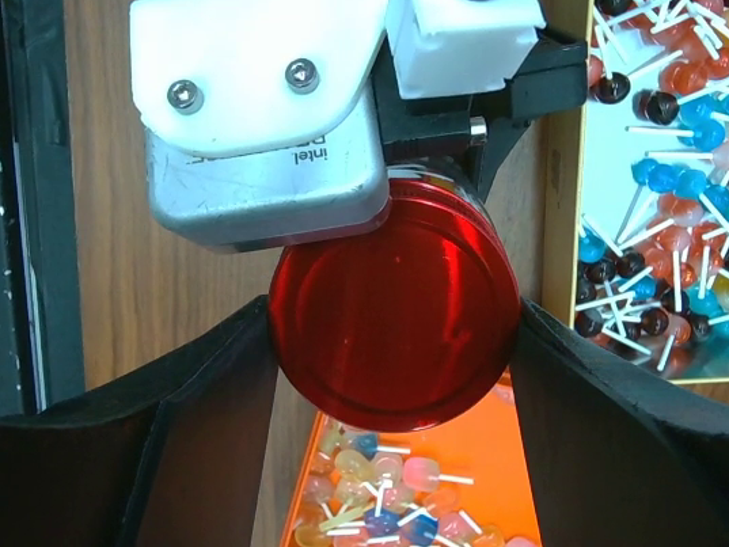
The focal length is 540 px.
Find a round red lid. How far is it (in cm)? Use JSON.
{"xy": [395, 303], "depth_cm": 12.3}
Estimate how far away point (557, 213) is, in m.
0.245
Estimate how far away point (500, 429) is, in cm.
31.0
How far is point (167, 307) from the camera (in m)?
0.288
